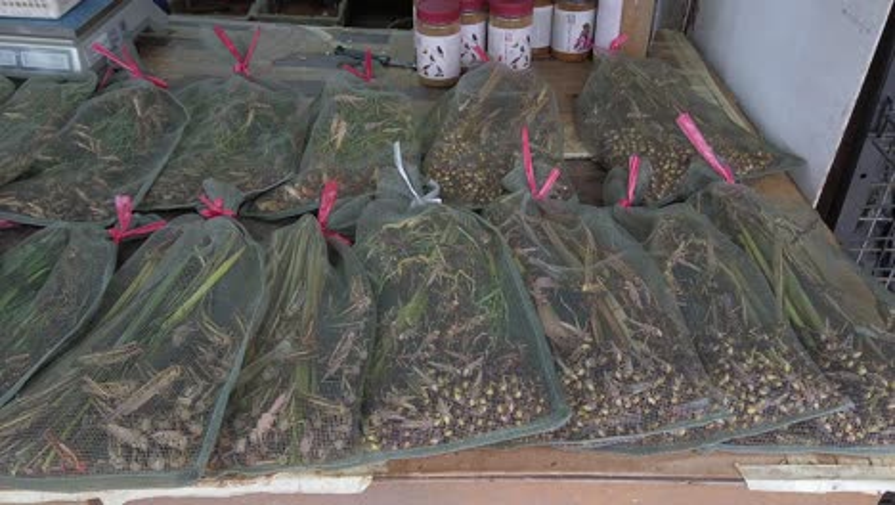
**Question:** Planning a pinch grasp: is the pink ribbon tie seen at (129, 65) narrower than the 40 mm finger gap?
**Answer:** Yes.

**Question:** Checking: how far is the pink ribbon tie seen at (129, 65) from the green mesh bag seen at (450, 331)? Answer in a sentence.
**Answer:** The green mesh bag seen at (450, 331) lies at a distance from the pink ribbon tie seen at (129, 65) of about 737 mm.

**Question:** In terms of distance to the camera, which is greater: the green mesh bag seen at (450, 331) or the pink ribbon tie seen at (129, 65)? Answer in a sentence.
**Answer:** Out of the green mesh bag seen at (450, 331) and the pink ribbon tie seen at (129, 65), the one further from the camera is the pink ribbon tie.

